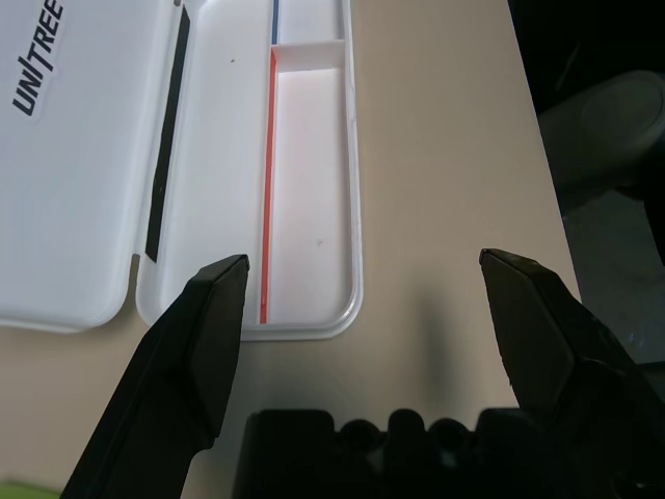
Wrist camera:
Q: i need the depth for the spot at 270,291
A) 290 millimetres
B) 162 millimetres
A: B
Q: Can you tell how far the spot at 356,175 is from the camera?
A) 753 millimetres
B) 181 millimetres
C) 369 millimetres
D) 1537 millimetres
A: B
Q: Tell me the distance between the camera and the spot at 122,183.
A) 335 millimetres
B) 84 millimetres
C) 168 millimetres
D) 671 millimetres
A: C
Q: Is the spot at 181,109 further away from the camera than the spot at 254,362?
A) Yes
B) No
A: A
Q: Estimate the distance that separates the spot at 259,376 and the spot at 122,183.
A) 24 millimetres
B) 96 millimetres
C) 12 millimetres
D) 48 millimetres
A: B
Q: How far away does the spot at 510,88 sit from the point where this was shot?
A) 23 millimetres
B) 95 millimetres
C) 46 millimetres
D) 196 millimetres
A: D
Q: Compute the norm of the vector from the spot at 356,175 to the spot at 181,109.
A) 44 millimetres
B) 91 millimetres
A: B
